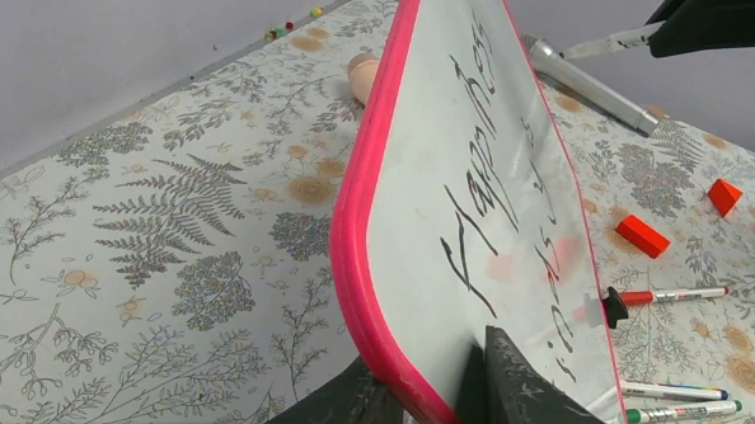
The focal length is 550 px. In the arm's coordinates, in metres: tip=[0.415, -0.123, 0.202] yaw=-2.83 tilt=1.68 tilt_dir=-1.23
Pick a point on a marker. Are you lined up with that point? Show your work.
Marker: at (707, 409)
Spot straight below the gripper: (441, 341)
Gap right in the image: about 0.249 m
Gap up in the image: about 0.132 m (measured in the arm's xy plane; from this camera angle, the point appears below the landing spot)
Image right, in the arm's axes = (cos(yaw), sin(yaw)) = (cos(-2.83), sin(-2.83)) = (-0.952, -0.307)
Image up, in the arm's axes = (-sin(yaw), cos(yaw)) = (0.307, -0.952)
Move = gap right * image right + gap up * image up = 0.249 * (-0.952, -0.307) + 0.132 * (0.307, -0.952) = (-0.197, -0.202) m
Target = tip + move = (0.415, -0.123) + (-0.197, -0.202) = (0.218, -0.325) m
Length of the move = sqrt((-0.197)^2 + (-0.202)^2) = 0.282 m
Lined up (within 0.02 m)? 0.282 >= 0.02, so no
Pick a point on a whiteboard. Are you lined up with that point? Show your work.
Whiteboard: at (460, 235)
Spot straight below the gripper: (441, 341)
Gap right in the image: about 0.003 m
Gap up in the image: about 0.033 m
Image right, in the arm's axes = (cos(yaw), sin(yaw)) = (cos(-2.83), sin(-2.83)) = (-0.952, -0.307)
Image up, in the arm's axes = (-sin(yaw), cos(yaw)) = (0.307, -0.952)
Move = gap right * image right + gap up * image up = 0.003 * (-0.952, -0.307) + 0.033 * (0.307, -0.952) = (0.007, -0.032) m
Target = tip + move = (0.415, -0.123) + (0.007, -0.032) = (0.422, -0.155) m
Length of the move = sqrt(0.007^2 + (-0.032)^2) = 0.033 m
Lined up (within 0.02 m)? 0.033 >= 0.02, so no
